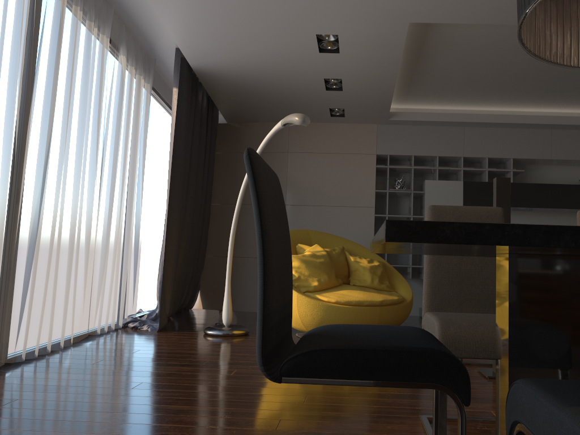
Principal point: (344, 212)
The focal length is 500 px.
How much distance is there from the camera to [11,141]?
2739mm

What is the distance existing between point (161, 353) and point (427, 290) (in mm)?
2193

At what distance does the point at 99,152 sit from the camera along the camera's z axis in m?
4.00

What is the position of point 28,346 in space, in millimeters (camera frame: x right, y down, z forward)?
(-1972, 838, 3106)

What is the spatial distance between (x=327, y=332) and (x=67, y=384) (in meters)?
1.92

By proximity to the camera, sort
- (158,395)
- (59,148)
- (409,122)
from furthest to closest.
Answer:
(409,122)
(59,148)
(158,395)

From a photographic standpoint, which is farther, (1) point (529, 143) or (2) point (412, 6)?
(1) point (529, 143)

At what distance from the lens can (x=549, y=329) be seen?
1306 millimetres

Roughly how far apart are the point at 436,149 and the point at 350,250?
2080mm

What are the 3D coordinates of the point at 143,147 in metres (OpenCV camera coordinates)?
(-2.00, -0.64, 4.94)

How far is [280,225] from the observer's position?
4.45ft

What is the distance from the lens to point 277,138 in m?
6.59

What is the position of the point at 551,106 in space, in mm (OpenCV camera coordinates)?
(2558, -1316, 6167)

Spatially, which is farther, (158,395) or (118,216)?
(118,216)

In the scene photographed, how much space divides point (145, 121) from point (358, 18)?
8.15 ft

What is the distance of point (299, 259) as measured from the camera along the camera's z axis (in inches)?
171

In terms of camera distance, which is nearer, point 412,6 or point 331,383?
point 331,383

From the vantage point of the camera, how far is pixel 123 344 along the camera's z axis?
3813mm

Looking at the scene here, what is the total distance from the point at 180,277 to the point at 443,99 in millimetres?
3710

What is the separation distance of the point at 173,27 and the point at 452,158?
154 inches

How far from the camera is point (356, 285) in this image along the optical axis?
476 centimetres

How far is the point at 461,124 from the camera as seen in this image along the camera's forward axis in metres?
6.45

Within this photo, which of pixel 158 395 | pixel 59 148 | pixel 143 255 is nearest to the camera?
pixel 158 395
